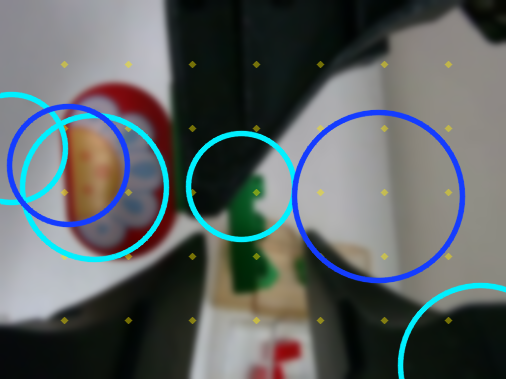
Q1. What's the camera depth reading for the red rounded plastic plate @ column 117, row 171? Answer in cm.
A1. 13.4 centimeters

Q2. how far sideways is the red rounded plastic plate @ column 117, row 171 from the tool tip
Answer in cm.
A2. 4.8 centimeters to the left

